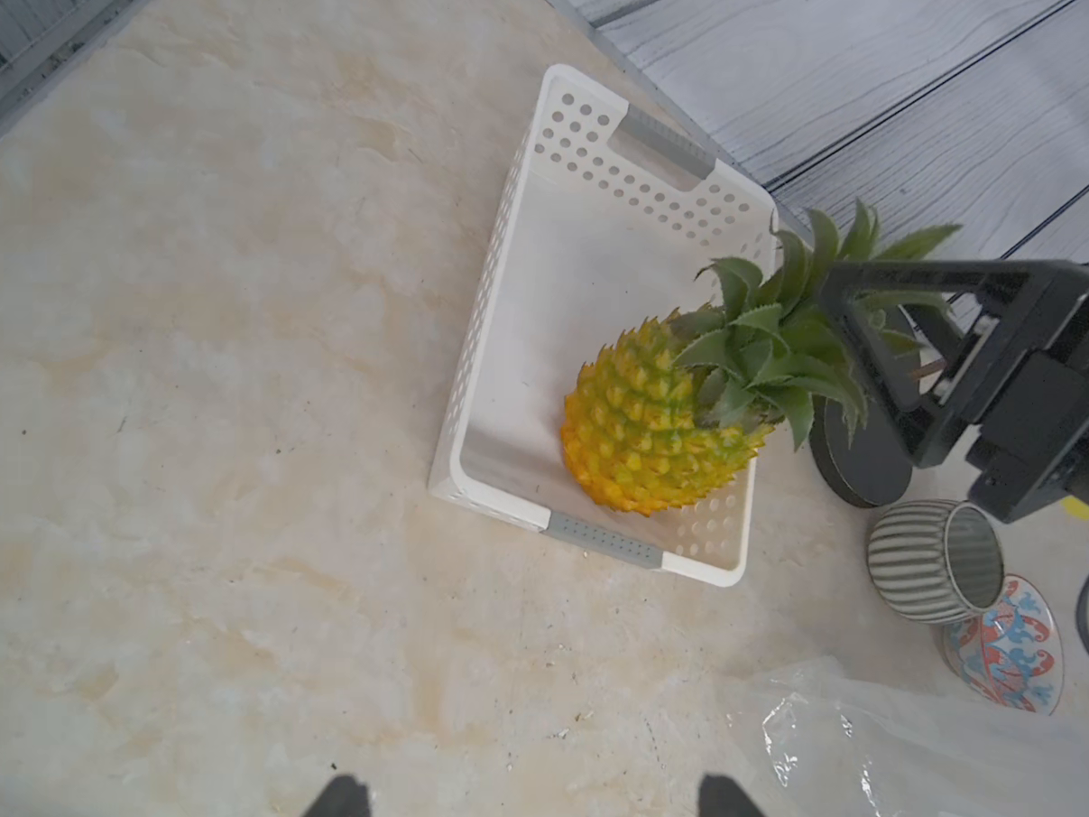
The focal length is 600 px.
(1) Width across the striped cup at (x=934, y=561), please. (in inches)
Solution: 4.5 inches
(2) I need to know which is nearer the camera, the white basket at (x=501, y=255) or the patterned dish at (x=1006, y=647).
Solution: The white basket
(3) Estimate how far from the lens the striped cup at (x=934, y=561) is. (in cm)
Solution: 49.0 centimetres
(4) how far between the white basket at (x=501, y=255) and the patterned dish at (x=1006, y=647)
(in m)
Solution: 0.547 metres
